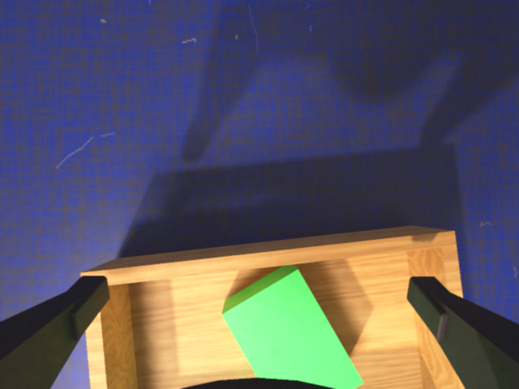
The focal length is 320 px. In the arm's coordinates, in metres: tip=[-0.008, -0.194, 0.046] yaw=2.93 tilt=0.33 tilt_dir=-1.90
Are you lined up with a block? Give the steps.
Block: pixel (288, 332)
Going straight down, the gripper lands at: (255, 264)
Error right in the picture ≈ 0.014 m
Error up in the picture ≈ -0.026 m
Picture right, in the arm's axes = (cos(yaw), sin(yaw)) = (cos(2.93), sin(2.93)) = (-0.978, 0.210)
Picture up, in the arm's axes = (-sin(yaw), cos(yaw)) = (-0.210, -0.978)
Move = error right × picture right + error up × picture up = 0.014 × (-0.978, 0.210) + (-0.026) × (-0.210, -0.978) = (-0.008, 0.028) m
New position = tip + move = (-0.008, -0.194) + (-0.008, 0.028) = (-0.016, -0.166) m
Length of the move = √((-0.008)² + 0.028²) = 0.029 m
Lined up (within 0.02 m)? 0.029 ≥ 0.02, so no
